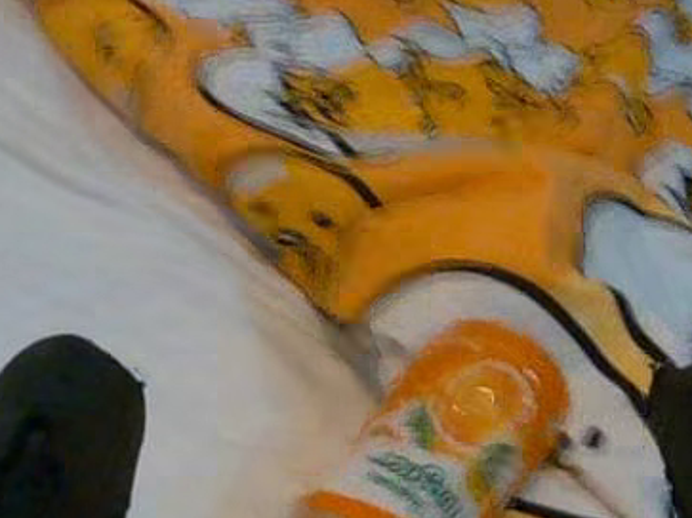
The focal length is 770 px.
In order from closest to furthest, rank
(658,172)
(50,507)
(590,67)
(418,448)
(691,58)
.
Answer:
(50,507)
(418,448)
(658,172)
(590,67)
(691,58)

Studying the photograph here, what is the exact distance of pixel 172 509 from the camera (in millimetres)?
276

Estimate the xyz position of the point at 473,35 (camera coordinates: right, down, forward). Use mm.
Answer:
(112, -196, 699)

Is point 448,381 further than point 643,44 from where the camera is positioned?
No

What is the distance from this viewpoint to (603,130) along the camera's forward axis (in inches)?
22.08

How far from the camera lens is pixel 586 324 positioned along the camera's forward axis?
30.3 cm

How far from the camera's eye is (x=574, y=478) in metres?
0.272

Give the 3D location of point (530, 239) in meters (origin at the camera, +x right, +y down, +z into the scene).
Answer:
(0.075, -0.007, 0.317)

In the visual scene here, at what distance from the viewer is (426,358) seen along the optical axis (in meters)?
0.269

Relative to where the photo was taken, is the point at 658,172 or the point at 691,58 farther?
the point at 691,58

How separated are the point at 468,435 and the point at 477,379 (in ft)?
0.068

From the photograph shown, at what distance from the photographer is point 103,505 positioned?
83 mm

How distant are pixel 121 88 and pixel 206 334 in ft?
0.643

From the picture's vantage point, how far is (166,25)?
0.495 meters

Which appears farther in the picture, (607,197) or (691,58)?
(691,58)

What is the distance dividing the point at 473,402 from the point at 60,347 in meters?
0.178

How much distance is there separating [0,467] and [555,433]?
0.227 meters

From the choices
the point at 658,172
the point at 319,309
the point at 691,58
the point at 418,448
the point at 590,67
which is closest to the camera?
the point at 418,448

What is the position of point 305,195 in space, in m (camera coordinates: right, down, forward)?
(-0.020, -0.030, 0.376)

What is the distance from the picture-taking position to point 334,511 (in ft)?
0.728

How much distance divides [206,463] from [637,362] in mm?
172

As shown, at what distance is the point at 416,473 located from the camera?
23.0 centimetres

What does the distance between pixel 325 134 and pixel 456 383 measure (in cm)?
18.8
